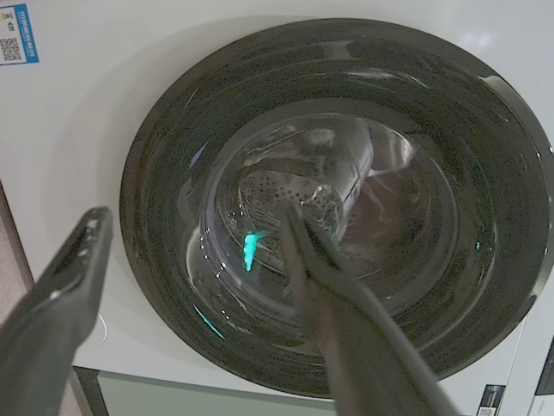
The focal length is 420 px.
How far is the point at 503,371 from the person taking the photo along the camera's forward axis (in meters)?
0.617

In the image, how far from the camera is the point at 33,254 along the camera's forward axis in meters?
0.615

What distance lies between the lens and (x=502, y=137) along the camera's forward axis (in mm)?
426

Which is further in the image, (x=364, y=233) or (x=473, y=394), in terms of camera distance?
(x=473, y=394)

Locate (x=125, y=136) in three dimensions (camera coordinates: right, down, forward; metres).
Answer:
(-0.184, -0.087, 0.490)

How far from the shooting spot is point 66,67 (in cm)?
45.7

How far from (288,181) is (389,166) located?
116 millimetres

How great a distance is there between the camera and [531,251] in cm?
48.4

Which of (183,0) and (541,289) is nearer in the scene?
(183,0)

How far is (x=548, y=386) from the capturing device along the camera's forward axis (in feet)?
2.114

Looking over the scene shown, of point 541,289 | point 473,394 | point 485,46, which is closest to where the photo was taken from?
point 485,46

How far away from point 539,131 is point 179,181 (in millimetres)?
362

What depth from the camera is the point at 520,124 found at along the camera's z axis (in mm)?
414

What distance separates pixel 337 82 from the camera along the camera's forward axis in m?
0.423

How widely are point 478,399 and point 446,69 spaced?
477 millimetres

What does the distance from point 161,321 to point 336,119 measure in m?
0.395

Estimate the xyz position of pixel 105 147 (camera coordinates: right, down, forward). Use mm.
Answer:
(-215, -75, 501)

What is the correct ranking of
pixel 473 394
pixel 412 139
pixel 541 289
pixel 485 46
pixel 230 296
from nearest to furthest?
pixel 485 46, pixel 412 139, pixel 541 289, pixel 230 296, pixel 473 394

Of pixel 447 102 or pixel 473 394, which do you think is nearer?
pixel 447 102

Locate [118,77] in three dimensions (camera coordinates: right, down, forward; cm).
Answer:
(-18.1, -15.0, 45.5)

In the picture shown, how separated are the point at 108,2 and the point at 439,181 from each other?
1.345ft

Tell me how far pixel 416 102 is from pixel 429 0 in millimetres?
94

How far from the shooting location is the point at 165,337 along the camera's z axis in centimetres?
65.3
